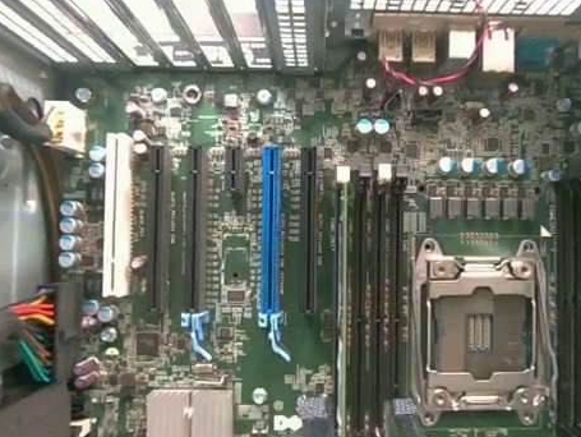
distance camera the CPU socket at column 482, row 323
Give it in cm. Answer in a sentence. In camera coordinates, the CPU socket at column 482, row 323 has a depth of 27.0cm.
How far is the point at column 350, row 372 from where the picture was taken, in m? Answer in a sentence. The point at column 350, row 372 appears at a camera distance of 0.272m.
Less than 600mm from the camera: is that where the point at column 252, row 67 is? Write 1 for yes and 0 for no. 1
